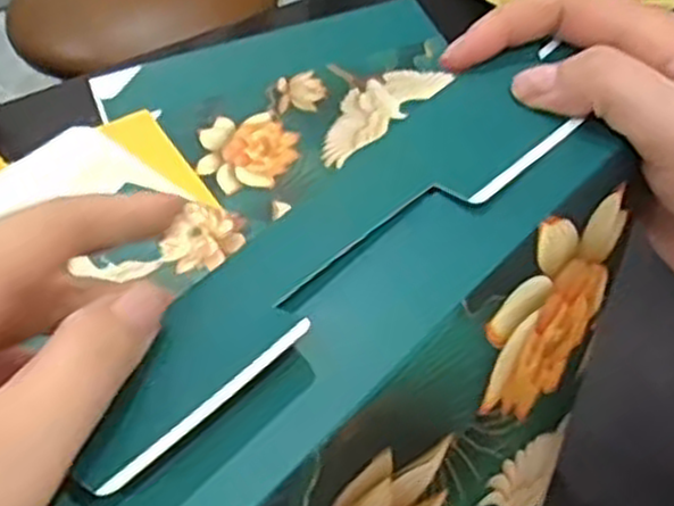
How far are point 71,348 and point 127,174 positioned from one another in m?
0.44

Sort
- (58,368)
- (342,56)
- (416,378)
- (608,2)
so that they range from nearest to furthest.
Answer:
(58,368) → (416,378) → (608,2) → (342,56)

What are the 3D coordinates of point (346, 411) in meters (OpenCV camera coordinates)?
(0.002, 0.037, 0.205)

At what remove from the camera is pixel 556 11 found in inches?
11.31

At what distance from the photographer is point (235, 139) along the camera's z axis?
64.7cm

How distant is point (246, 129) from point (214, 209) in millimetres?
100

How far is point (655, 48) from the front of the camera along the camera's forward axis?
28.6 cm

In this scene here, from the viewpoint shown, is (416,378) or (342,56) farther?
(342,56)

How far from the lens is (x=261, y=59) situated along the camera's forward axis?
0.71 m

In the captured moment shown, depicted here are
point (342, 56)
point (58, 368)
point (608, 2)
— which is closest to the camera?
point (58, 368)

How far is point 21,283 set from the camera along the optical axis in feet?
0.64

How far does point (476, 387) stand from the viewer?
247mm

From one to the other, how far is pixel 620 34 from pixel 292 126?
39.1 centimetres

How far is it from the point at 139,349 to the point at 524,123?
142 millimetres

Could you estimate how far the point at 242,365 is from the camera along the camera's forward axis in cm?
20.3

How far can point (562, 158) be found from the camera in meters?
0.26

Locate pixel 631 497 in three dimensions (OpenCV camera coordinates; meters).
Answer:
(0.148, 0.123, 0.435)

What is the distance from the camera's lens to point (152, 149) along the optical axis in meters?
0.64

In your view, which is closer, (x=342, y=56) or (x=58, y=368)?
(x=58, y=368)

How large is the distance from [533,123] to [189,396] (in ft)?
0.47

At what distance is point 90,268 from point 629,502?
345mm

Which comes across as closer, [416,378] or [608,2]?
[416,378]

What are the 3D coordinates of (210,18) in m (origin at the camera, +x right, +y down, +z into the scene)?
(-0.173, -0.321, 1.199)
